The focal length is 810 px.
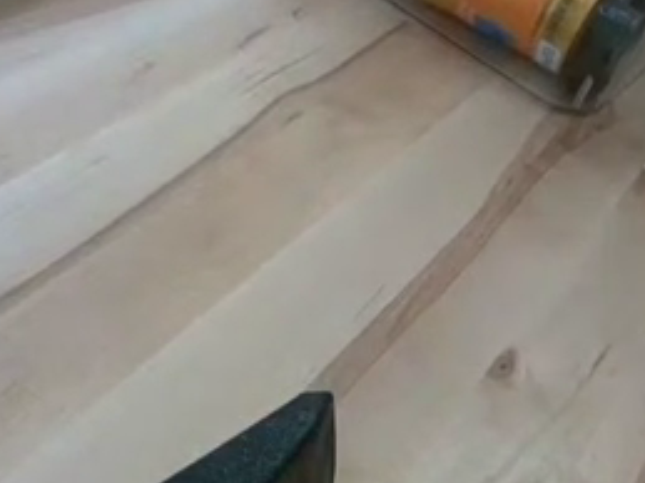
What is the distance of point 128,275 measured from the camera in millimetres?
290

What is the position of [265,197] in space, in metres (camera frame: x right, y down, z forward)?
(-0.021, -0.017, 0.325)

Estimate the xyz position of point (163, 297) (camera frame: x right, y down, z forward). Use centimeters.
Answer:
(-5.3, 1.9, 28.5)

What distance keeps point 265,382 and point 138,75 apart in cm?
15.7

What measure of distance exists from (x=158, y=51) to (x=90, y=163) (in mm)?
76

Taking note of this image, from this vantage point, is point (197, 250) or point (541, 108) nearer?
point (197, 250)

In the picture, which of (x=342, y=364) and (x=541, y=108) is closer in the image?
(x=342, y=364)

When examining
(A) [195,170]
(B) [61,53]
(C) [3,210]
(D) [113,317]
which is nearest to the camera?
(D) [113,317]

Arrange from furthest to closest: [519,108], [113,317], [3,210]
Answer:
[519,108] → [3,210] → [113,317]

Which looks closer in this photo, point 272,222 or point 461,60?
point 272,222

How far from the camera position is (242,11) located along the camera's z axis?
1.321 feet

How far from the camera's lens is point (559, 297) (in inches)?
12.42

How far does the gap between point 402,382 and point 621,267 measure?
4.76 inches

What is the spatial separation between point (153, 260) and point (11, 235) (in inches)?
1.85

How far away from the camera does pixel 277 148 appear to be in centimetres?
34.5

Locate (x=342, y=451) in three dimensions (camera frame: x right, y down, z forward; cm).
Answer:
(0.7, 6.7, 25.7)

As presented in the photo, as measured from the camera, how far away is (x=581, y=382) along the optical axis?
0.289 m

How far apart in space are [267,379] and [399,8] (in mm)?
238

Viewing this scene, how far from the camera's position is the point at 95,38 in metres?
0.370

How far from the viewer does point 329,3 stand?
0.423 metres

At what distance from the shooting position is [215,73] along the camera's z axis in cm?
37.0

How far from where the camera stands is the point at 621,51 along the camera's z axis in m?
0.384

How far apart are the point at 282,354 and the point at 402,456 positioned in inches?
2.10
